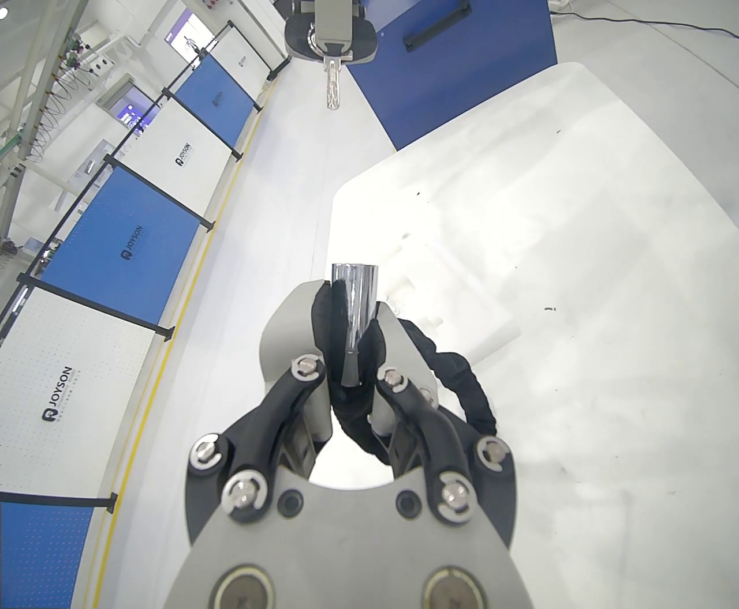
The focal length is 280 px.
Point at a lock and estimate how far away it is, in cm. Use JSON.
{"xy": [354, 322], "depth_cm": 10.8}
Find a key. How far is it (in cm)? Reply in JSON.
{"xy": [333, 87], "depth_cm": 16.7}
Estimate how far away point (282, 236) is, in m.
2.198
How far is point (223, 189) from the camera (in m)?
3.778
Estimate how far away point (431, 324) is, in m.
0.393
